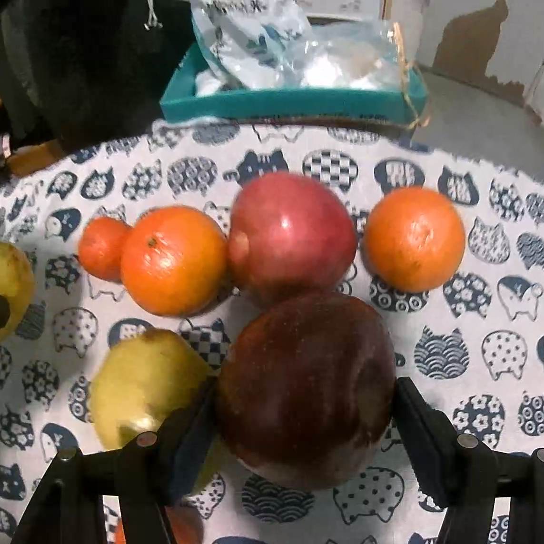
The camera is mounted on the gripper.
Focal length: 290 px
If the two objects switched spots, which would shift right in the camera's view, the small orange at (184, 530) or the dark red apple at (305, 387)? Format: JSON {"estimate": "the small orange"}
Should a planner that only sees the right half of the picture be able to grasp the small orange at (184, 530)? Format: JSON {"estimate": "no"}
